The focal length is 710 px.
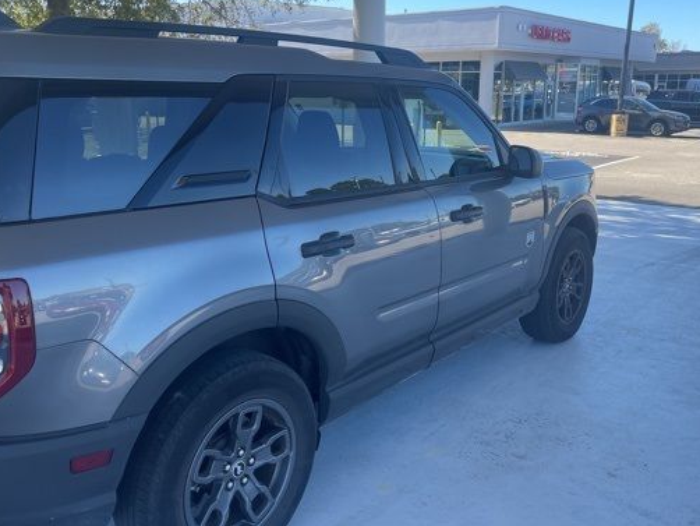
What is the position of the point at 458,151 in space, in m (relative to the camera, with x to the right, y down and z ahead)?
(0.61, -0.63, 3.98)

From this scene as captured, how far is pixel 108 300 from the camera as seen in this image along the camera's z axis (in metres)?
2.11

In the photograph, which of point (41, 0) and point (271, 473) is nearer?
point (271, 473)

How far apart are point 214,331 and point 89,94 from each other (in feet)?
2.83

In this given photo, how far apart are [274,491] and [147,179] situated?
1.32m

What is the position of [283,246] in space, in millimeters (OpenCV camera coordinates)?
(-246, -62, 2624)

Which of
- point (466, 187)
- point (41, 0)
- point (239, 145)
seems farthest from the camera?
point (41, 0)

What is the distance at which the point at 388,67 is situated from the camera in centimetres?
347

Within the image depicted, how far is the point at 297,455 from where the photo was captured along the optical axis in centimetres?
285

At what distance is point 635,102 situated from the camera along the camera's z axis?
89.6 ft

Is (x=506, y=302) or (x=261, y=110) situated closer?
(x=261, y=110)

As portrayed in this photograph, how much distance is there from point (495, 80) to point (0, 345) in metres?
29.3

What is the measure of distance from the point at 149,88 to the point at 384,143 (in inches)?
49.8

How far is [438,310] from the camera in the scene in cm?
356

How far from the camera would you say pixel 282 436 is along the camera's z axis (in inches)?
110

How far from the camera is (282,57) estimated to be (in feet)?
9.39

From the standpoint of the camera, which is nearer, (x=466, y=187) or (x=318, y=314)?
(x=318, y=314)

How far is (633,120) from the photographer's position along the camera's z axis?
89.1 feet

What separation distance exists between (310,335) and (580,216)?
2.89m

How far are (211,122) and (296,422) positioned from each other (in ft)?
3.92

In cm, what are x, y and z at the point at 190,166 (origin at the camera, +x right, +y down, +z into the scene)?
(-56, -34, 247)

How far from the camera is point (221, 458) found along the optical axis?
8.47ft

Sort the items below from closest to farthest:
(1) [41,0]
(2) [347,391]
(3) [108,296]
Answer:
(3) [108,296] < (2) [347,391] < (1) [41,0]
